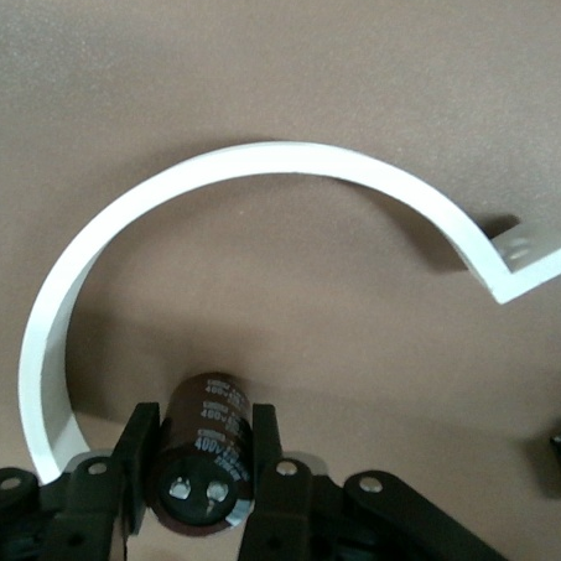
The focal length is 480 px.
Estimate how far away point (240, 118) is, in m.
0.15
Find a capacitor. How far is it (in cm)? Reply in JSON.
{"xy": [201, 468], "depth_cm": 12.7}
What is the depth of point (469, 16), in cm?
13.9
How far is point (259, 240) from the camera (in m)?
0.16
